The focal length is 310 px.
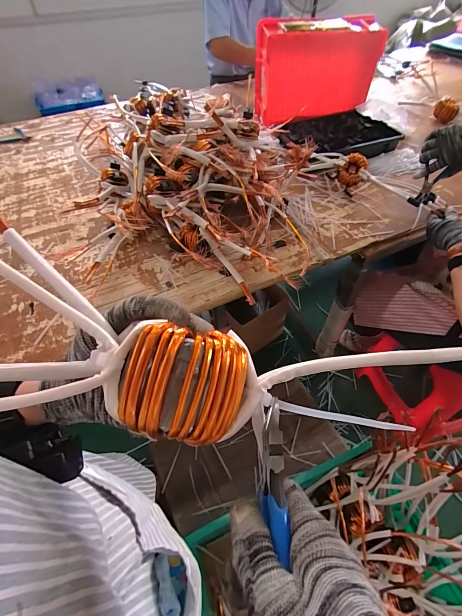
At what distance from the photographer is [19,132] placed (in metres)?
1.220

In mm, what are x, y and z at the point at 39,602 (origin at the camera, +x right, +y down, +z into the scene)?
(-90, 139, 158)

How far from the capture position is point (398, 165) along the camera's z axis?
947 millimetres

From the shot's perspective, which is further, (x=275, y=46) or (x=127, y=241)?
(x=275, y=46)

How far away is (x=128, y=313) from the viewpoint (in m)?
0.205

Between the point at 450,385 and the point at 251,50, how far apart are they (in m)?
1.535

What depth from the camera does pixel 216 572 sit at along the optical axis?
2.776 ft

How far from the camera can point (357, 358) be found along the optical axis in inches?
8.06

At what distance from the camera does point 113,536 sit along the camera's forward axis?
0.310 meters

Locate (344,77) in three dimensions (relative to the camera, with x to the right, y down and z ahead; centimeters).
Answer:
(39.8, -80.6, 100.0)

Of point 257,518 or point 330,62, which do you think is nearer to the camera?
point 257,518

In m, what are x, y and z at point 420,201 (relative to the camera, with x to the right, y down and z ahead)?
(0.484, -0.274, 0.744)

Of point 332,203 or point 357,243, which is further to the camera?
point 332,203

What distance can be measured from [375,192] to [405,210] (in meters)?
0.112

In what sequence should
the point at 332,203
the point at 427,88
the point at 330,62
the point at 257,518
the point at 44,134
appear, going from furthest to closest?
1. the point at 427,88
2. the point at 44,134
3. the point at 330,62
4. the point at 332,203
5. the point at 257,518

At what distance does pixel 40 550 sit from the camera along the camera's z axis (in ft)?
0.578

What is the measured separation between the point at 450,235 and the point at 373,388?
0.766m

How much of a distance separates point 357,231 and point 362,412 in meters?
0.806

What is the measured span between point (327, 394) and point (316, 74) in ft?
3.950

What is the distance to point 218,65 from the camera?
1.416 metres

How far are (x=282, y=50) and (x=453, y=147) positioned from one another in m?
0.649

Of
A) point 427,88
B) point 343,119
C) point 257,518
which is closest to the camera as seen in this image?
point 257,518

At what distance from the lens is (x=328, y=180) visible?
910 mm
